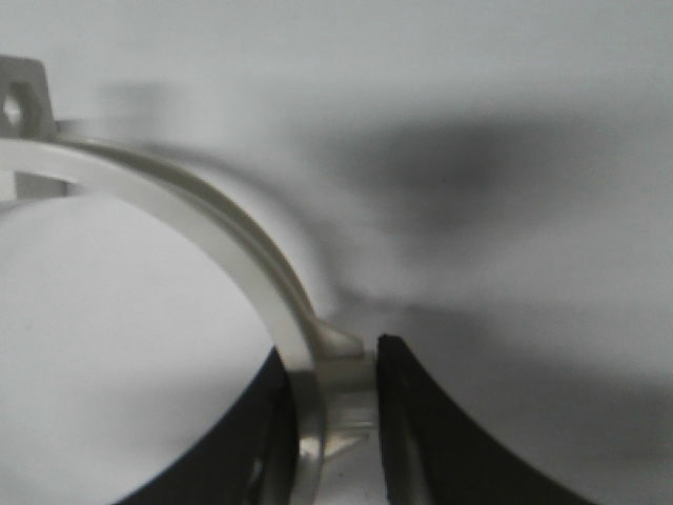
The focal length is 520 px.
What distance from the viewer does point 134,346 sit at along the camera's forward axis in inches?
6.03

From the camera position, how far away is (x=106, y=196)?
149 millimetres

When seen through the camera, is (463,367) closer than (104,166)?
No

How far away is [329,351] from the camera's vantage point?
10.5 cm

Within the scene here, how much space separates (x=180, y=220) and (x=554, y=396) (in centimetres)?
11.1

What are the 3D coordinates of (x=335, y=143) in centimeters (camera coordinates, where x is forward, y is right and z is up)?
(14.0, 0.1, 2.6)

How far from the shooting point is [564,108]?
0.448ft

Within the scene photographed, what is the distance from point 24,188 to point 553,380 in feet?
0.465

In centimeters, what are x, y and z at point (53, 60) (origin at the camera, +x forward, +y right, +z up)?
(14.3, -7.7, 4.9)

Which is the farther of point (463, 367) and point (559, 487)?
point (463, 367)

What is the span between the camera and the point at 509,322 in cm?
14.2

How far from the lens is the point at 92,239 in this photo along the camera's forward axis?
150mm

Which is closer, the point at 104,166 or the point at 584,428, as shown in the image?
the point at 104,166

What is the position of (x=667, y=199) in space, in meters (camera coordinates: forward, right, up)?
(0.138, 0.088, 0.011)

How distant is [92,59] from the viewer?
14.3cm

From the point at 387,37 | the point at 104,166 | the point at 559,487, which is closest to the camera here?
the point at 559,487

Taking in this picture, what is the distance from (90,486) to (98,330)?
0.158 feet

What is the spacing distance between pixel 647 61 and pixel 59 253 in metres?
0.168

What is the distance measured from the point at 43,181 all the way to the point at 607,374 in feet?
0.504

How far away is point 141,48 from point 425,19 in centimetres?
7.7

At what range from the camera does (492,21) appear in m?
0.135

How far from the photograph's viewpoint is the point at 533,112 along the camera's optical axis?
137mm

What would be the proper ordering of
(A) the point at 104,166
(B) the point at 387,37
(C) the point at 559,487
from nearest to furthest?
(C) the point at 559,487
(A) the point at 104,166
(B) the point at 387,37
